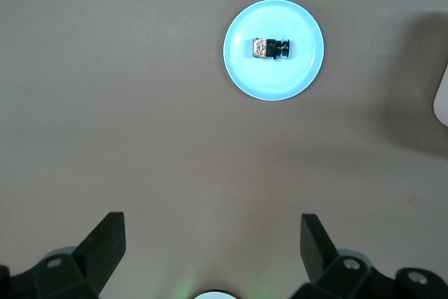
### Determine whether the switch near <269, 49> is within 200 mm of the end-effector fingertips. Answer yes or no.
no

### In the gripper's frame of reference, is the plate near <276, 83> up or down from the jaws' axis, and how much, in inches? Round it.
up 4 in

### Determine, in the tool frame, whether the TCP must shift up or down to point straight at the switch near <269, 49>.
up

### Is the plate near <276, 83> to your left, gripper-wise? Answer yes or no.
no

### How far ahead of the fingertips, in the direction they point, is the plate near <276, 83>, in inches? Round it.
17 in

